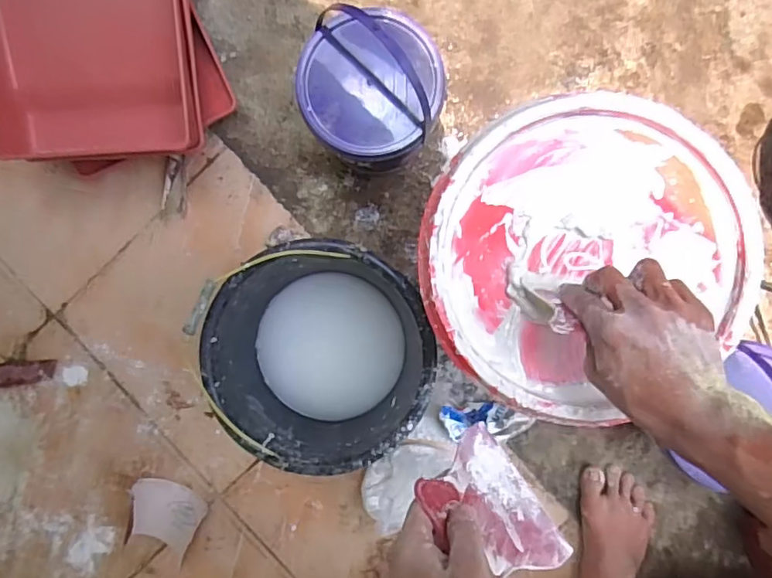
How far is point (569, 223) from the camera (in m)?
0.519
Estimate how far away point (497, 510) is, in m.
0.449
